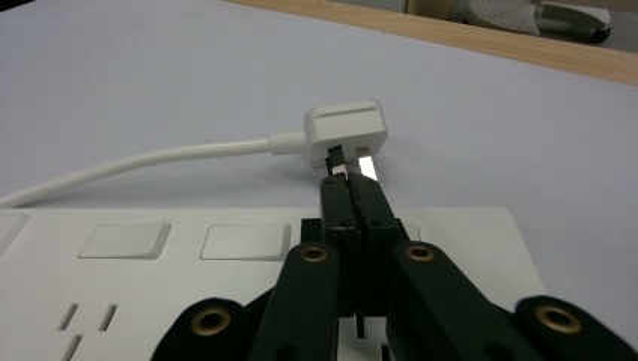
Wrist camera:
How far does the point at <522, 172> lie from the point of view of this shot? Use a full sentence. The depth of the point at <522, 172> is 6 inches.
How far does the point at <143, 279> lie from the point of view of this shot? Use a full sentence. The depth of the point at <143, 279> is 4 inches.
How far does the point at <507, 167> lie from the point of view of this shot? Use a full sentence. The depth of the point at <507, 167> is 6 inches.
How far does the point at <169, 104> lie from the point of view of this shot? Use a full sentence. The depth of the point at <169, 104> is 9 inches.
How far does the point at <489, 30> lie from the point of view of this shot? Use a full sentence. The depth of the point at <489, 30> is 12 inches.
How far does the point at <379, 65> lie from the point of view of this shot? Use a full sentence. The depth of the point at <379, 65> is 9 inches.
